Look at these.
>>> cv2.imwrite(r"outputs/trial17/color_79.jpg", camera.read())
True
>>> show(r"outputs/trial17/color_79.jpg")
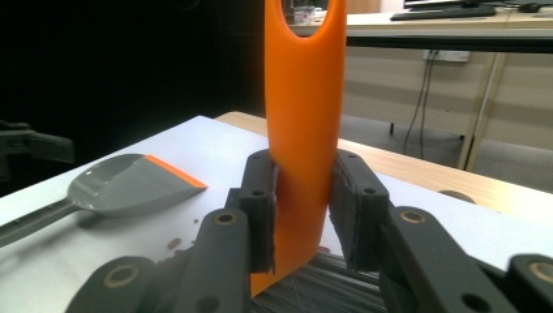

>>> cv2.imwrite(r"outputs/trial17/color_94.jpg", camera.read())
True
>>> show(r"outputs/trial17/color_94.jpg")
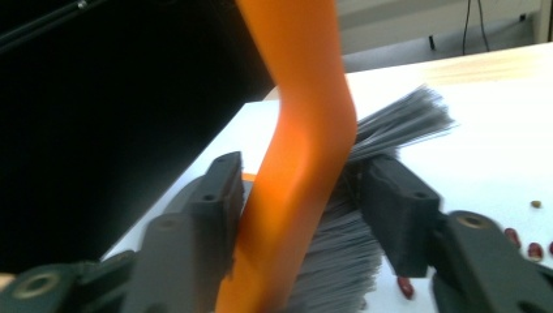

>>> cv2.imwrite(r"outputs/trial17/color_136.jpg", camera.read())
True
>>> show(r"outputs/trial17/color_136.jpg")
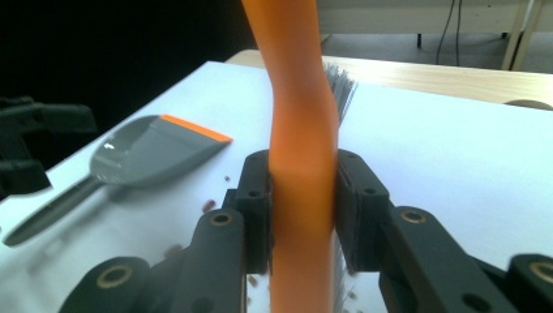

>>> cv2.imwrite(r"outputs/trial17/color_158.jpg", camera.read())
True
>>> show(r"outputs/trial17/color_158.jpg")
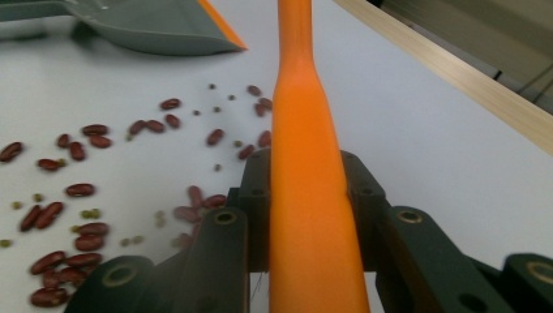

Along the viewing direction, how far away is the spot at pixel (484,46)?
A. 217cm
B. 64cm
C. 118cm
C.
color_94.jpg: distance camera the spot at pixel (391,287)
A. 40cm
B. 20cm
B.
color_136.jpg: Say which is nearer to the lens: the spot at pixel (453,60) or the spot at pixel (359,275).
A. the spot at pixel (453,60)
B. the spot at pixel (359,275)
B.
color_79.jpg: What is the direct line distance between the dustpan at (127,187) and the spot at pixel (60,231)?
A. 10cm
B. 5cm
A.
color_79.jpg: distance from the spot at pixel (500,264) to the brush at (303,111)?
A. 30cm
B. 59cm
A.
